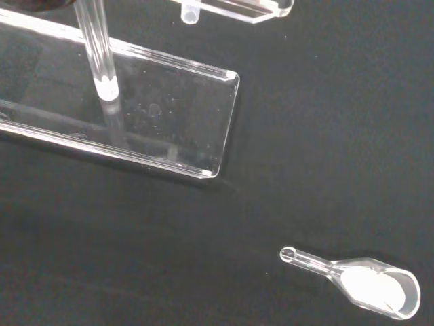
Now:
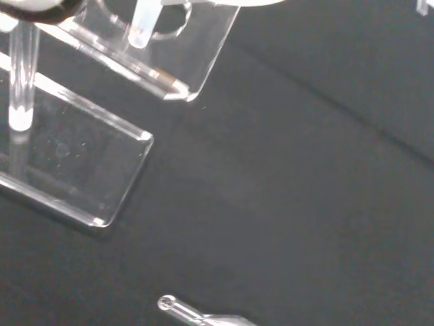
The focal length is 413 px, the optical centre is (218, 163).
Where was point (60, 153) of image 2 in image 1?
[153, 114]
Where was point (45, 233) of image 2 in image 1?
[159, 194]
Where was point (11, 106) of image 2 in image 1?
[96, 79]
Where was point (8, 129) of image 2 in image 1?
[99, 102]
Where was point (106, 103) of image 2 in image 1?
[184, 50]
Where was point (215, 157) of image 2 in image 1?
[310, 78]
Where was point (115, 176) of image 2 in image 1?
[211, 125]
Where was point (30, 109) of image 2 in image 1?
[114, 76]
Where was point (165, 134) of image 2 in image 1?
[251, 67]
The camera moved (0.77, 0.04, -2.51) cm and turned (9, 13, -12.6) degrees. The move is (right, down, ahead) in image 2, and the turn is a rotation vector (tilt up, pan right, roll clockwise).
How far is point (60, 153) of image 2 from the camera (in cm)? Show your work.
In image 1: (153, 114)
Lens distortion: small
Without the rotation = (153, 114) rotated by (-9, -13, 12.6) degrees = (59, 154)
Disparity in x = 59 - 60 = -1 px, too small to triangulate
Estimated depth ~ 34.9 cm
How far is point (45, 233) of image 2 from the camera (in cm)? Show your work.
In image 1: (159, 194)
Lens distortion: small
Without the rotation = (159, 194) rotated by (-9, -13, 12.6) degrees = (43, 239)
Disparity in y = 239 - 233 = 6 px, too small to triangulate
Estimated depth ~ 32.1 cm
